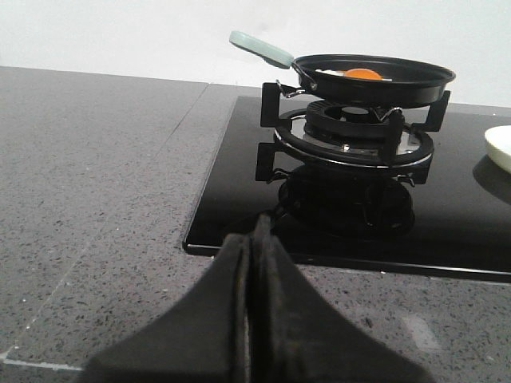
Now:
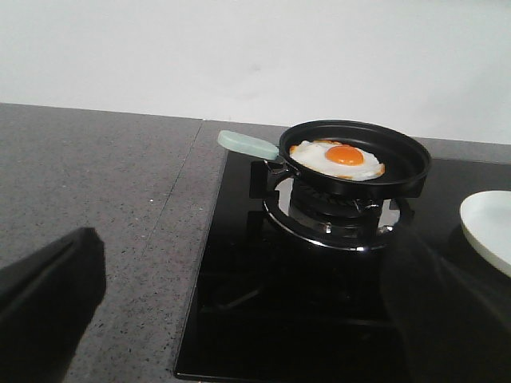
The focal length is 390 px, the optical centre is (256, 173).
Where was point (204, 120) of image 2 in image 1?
[209, 84]
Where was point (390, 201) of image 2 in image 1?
[408, 135]
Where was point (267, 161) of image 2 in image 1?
[280, 83]
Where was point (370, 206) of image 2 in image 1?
[391, 110]
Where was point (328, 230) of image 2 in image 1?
[346, 150]
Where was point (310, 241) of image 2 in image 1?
[327, 160]
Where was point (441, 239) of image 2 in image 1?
[466, 164]
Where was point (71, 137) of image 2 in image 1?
[73, 89]
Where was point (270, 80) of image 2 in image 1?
[277, 39]
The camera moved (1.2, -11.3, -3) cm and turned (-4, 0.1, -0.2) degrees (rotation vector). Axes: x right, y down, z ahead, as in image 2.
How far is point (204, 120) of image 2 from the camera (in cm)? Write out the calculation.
In image 1: (209, 84)
Lens distortion: small
Without the rotation = (209, 84) rotated by (4, -0.1, 0.2) degrees = (208, 55)
Disparity in y = 55 - 120 = -65 px
Pixels from centre = 55 - 173 = -118 px
Depth = (focal length * move down - pixels from centre * move ahead) / disparity = (390 * (-11.3) - (-118) * (-3)) / (-65) = (-4407 - 354) / (-65) = -4761 / (-65) = 73.2 cm
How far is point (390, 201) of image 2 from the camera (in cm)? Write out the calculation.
In image 1: (408, 135)
Lens distortion: small
Without the rotation = (408, 135) rotated by (4, -0.1, 0.2) degrees = (409, 108)
Disparity in y = 108 - 201 = -93 px
Pixels from centre = 108 - 173 = -65 px
Depth = (focal length * move down - pixels from centre * move ahead) / disparity = (390 * (-11.3) - (-65) * (-3)) / (-93) = (-4407 - 195) / (-93) = -4602 / (-93) = 49.5 cm
